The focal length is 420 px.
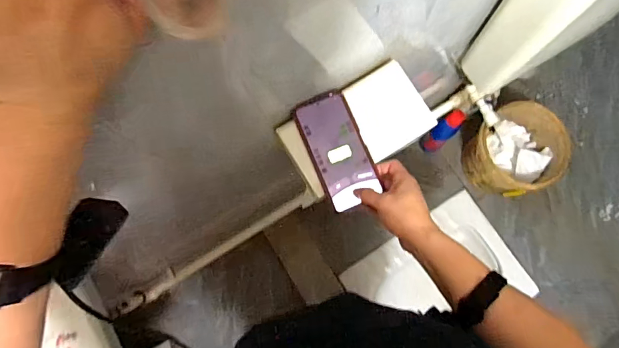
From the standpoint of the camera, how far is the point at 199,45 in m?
1.13

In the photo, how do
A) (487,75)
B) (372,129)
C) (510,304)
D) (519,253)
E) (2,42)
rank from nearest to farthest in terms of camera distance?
(2,42)
(510,304)
(372,129)
(487,75)
(519,253)

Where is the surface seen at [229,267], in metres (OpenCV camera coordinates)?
(-0.260, 0.304, 1.426)

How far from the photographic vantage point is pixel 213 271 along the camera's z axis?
140.6cm

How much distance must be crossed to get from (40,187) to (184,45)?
928 millimetres

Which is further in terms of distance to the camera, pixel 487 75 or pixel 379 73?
pixel 487 75

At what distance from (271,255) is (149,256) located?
1.495 feet

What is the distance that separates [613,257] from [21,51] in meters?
1.74

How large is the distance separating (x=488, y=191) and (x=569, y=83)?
523 millimetres

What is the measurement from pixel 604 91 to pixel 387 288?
3.685 ft

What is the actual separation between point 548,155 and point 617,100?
21.13 inches

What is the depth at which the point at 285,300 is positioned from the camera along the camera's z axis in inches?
56.89

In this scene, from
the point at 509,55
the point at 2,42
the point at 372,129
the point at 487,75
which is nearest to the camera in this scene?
the point at 2,42

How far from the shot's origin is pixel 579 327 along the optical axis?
137.4 cm

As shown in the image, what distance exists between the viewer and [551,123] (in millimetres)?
1194

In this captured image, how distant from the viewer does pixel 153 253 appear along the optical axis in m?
1.09

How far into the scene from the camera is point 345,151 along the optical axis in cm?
58.1

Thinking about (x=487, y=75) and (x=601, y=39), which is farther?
(x=601, y=39)

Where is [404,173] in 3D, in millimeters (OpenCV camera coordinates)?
(124, -2, 541)

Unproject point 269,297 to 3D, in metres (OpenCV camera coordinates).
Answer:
(-0.131, 0.412, 1.445)

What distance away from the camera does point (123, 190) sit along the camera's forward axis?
1.04 m

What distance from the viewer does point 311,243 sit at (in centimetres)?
143.6

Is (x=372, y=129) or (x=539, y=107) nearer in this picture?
(x=372, y=129)
